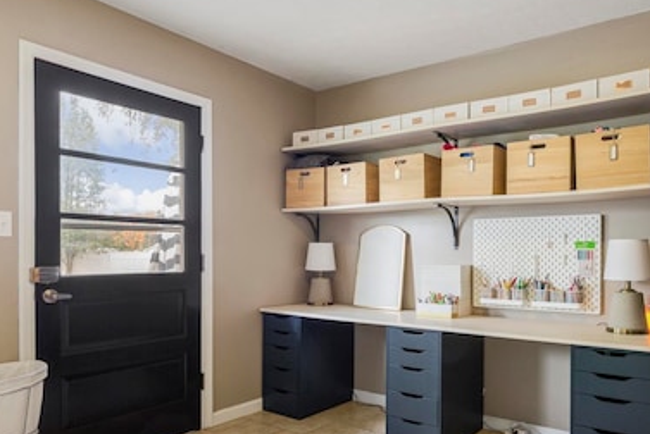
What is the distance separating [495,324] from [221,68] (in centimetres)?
249

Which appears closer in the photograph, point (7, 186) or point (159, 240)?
point (7, 186)

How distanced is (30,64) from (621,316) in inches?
127

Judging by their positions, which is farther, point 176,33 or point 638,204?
point 176,33

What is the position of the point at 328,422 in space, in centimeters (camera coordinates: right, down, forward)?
(3, 143, 335)

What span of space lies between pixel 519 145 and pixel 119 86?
7.59ft

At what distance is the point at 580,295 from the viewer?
2786 millimetres

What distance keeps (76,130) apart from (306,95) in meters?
1.88

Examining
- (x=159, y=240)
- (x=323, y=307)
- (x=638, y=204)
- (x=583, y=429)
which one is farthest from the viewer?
(x=323, y=307)

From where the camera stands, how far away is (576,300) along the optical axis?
2.79m

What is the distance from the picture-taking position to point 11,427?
2.23 meters

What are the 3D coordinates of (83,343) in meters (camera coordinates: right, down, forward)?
(-1.29, 0.70, 2.79)

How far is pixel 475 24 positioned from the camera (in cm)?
298

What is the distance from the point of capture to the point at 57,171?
2767 millimetres

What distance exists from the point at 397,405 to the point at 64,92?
2528 mm

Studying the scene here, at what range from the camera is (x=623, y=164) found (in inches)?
95.1

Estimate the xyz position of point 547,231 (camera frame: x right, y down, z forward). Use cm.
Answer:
(139, 9, 297)

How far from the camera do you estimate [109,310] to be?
2903mm

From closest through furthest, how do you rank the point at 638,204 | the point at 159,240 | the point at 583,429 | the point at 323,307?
the point at 583,429, the point at 638,204, the point at 159,240, the point at 323,307

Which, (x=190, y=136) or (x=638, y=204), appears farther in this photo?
(x=190, y=136)

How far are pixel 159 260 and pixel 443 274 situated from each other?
181 centimetres

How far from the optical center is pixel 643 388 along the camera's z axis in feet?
6.78

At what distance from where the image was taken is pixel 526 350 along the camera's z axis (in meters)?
3.00
